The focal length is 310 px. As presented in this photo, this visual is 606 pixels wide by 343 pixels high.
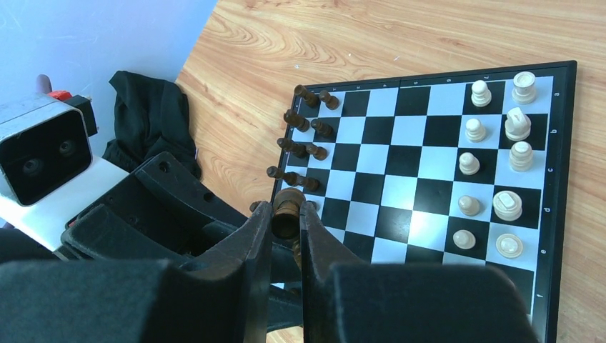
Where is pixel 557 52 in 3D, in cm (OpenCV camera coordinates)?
(22.5, -10.3, 26.7)

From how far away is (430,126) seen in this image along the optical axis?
0.30 metres

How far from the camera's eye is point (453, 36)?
322mm

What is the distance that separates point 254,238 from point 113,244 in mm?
90

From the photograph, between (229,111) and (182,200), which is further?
(229,111)

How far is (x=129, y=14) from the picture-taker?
550 mm

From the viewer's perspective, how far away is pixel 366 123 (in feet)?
1.10

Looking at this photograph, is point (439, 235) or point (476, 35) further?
point (476, 35)

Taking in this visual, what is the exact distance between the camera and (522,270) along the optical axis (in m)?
0.23

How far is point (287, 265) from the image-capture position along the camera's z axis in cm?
17.1

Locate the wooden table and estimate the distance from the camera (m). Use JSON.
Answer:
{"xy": [286, 35], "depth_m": 0.467}

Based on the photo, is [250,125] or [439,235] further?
[250,125]

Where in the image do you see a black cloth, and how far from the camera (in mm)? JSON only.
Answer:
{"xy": [146, 121], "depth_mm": 537}

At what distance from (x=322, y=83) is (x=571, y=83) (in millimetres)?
240

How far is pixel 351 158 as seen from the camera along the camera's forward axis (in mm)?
337

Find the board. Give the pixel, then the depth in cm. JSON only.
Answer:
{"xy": [419, 153], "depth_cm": 29.7}

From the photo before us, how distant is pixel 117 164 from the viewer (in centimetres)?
52.5

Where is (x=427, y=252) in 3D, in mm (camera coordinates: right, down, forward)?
(113, 74, 272)

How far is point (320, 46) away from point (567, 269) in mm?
357

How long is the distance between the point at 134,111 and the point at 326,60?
0.35 m
